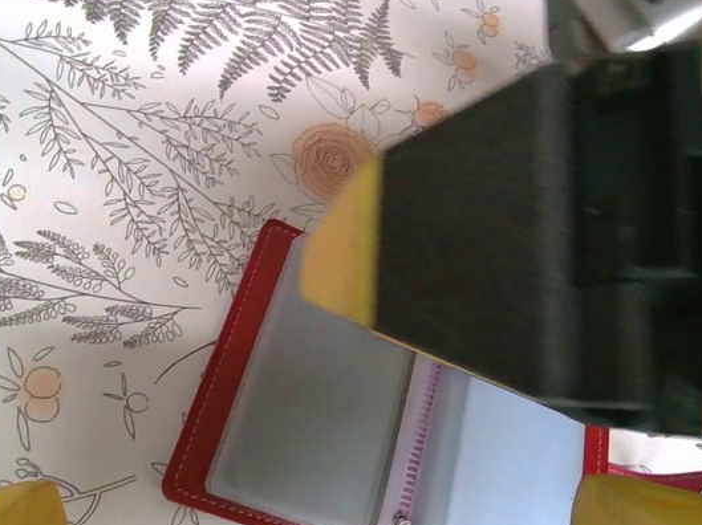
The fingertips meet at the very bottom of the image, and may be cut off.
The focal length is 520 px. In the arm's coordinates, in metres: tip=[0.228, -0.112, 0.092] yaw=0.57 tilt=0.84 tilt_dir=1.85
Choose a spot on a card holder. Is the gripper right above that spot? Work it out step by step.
Card holder: at (279, 432)
Where the gripper would land: (243, 499)
Offset right in the image ≈ 0.011 m
Offset up in the image ≈ 0.021 m
Image right, in the arm's axes = (cos(yaw), sin(yaw)) = (cos(0.57), sin(0.57)) = (0.842, 0.540)
Image up, in the arm's axes = (-sin(yaw), cos(yaw)) = (-0.540, 0.842)
Move = offset right · image right + offset up · image up = 0.011 · (0.842, 0.540) + 0.021 · (-0.540, 0.842) = (-0.002, 0.024) m
New position = tip + move = (0.228, -0.112) + (-0.002, 0.024) = (0.226, -0.088) m
Length of the move = √((-0.002)² + 0.024²) = 0.024 m
Lined up (within 0.02 m)? 0.024 ≥ 0.02, so no
